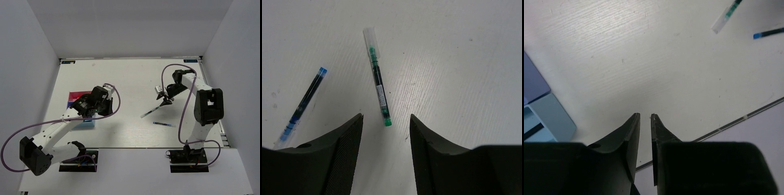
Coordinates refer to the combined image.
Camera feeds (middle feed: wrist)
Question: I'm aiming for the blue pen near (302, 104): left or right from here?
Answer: Left.

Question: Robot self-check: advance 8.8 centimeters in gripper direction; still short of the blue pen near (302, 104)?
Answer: No.

